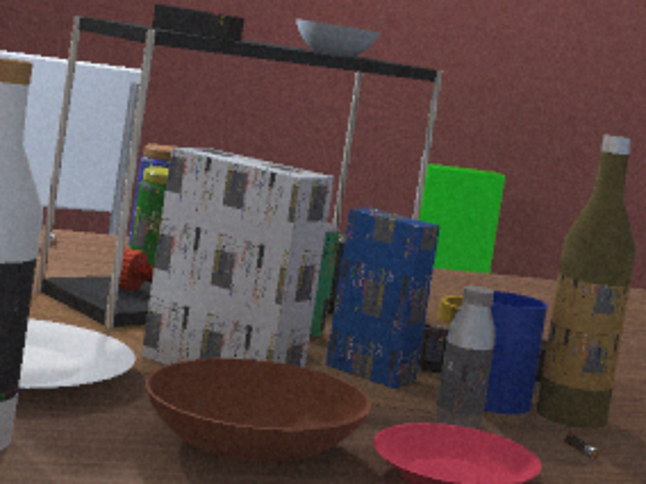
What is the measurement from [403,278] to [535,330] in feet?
0.49

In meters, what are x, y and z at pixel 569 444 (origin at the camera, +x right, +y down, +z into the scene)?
(0.241, 0.197, 1.162)

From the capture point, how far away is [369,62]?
5.000ft

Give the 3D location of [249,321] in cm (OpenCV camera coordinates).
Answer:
(-6.9, 7.6, 120.0)

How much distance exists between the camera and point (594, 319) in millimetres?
1207

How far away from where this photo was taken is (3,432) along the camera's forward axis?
990mm

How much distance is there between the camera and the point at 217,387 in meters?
1.13

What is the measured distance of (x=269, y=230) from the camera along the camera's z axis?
1179 mm

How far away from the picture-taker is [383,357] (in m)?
1.29

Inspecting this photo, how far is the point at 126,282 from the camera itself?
147.4 cm

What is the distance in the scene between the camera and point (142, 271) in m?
1.48

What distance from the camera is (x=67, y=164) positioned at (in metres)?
2.66

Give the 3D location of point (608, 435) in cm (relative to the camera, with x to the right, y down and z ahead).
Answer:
(29.2, 19.8, 121.4)
